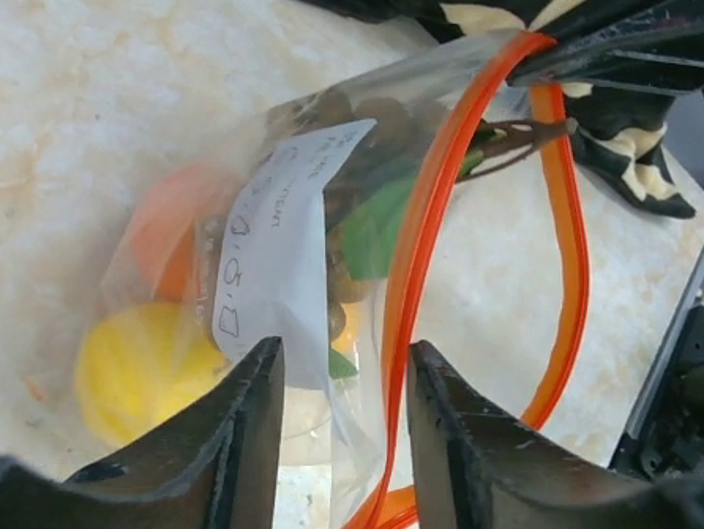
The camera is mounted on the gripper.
more distant of the spot at (599, 171) / the spot at (49, 319) = spot at (599, 171)
the spot at (190, 414) camera depth (cm) = 10
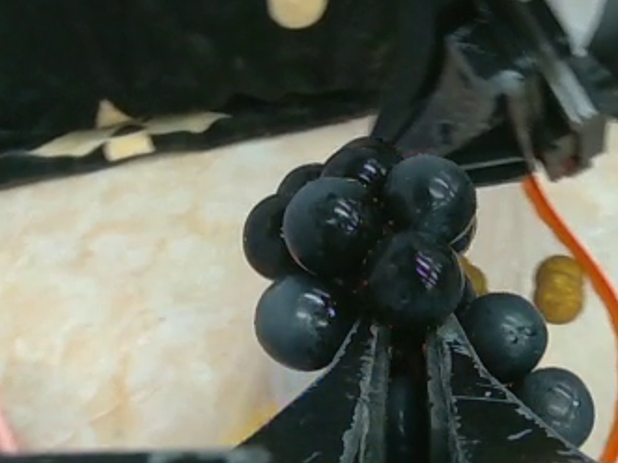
more distant of the spot at (432, 161) / the spot at (176, 15) = spot at (176, 15)
the spot at (28, 8) camera depth (cm) = 58
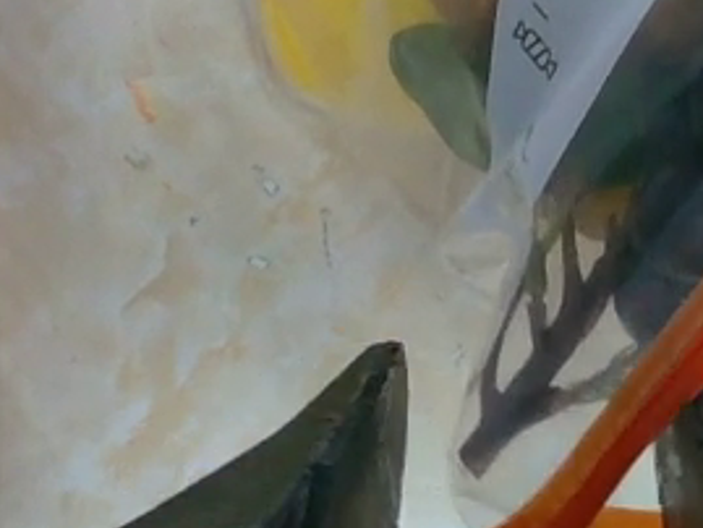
the spot at (48, 134) camera depth (cm) = 32
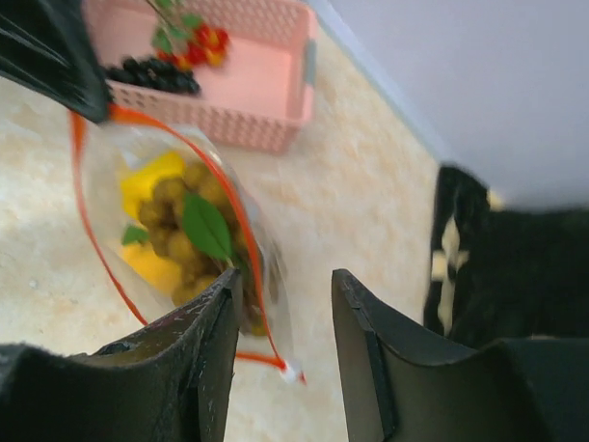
the spot at (469, 89) camera depth (cm) = 53
